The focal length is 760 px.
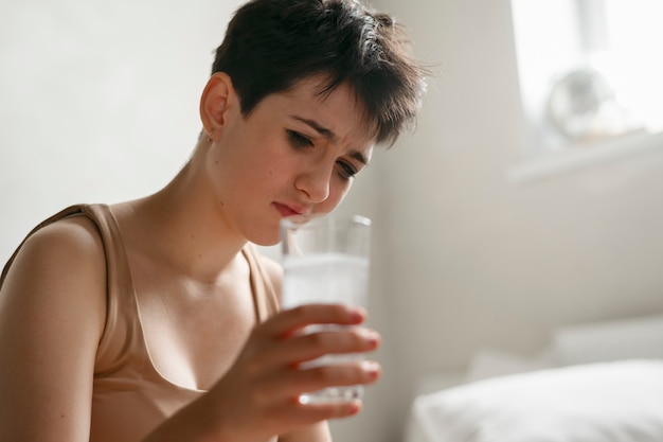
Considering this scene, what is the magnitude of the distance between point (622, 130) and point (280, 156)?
1817mm

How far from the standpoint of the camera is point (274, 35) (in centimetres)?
117

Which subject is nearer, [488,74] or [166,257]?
[166,257]

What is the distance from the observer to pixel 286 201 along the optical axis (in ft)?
3.90

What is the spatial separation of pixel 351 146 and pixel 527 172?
1.65 m

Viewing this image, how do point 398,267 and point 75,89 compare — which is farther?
point 398,267

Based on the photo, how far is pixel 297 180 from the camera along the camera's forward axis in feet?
3.85

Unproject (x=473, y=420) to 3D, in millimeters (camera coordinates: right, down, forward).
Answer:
(317, 443, 1683)

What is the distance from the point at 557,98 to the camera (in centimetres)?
277

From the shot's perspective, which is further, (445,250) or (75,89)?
(445,250)

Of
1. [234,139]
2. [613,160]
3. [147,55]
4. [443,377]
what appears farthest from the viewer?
[443,377]

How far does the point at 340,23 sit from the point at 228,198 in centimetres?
33

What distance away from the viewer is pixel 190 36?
226 centimetres

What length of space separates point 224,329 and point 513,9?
6.44 ft

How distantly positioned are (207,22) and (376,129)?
127 cm

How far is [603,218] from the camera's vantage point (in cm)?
253

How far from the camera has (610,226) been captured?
8.23 ft

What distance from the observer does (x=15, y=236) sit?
5.32ft

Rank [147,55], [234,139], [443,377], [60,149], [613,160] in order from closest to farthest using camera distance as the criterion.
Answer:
1. [234,139]
2. [60,149]
3. [147,55]
4. [613,160]
5. [443,377]

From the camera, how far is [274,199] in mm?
1188

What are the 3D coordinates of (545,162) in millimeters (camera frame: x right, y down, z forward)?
(754, -205, 2656)

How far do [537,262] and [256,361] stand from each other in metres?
2.22

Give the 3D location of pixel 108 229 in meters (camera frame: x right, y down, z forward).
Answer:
(-0.35, 0.01, 1.19)
